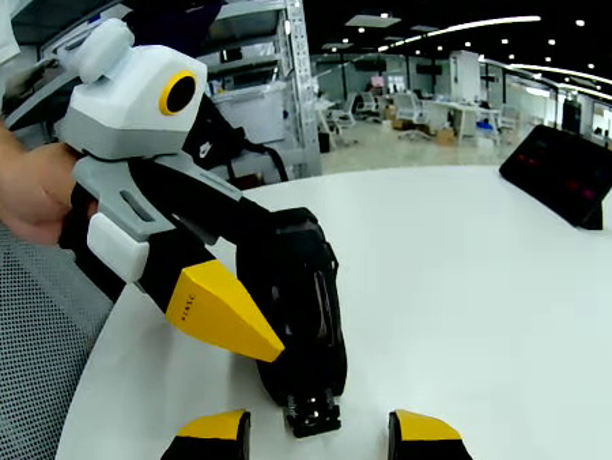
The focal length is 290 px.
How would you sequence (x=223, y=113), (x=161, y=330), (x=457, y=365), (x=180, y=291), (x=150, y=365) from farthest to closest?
1. (x=223, y=113)
2. (x=161, y=330)
3. (x=150, y=365)
4. (x=457, y=365)
5. (x=180, y=291)

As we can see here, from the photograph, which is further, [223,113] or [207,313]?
[223,113]

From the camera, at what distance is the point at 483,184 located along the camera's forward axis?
0.42m

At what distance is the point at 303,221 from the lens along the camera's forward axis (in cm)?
15.8

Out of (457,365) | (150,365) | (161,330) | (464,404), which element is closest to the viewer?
(464,404)

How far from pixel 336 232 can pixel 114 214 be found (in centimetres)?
25.6

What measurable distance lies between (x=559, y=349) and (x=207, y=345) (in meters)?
0.26

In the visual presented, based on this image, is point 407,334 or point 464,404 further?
point 407,334

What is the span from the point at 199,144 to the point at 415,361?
1010 millimetres

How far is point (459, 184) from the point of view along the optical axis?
16.70 inches

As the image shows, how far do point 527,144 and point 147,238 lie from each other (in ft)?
1.93

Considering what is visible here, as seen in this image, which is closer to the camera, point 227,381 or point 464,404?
point 464,404

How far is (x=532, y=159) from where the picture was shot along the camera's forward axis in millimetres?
383

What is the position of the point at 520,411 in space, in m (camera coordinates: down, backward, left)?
(0.097, -0.103, -0.121)

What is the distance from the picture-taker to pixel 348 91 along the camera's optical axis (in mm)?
5328

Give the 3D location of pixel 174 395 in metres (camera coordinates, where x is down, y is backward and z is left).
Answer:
(0.105, -0.152, 0.088)

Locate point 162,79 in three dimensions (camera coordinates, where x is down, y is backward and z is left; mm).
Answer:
(-74, -113, 69)

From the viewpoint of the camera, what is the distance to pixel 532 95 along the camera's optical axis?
3.76m

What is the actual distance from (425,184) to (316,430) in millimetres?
408

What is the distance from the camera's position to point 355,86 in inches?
208.25

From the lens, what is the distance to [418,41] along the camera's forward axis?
467.3cm

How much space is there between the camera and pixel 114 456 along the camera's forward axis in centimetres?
10.5

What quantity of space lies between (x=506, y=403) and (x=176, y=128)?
242mm
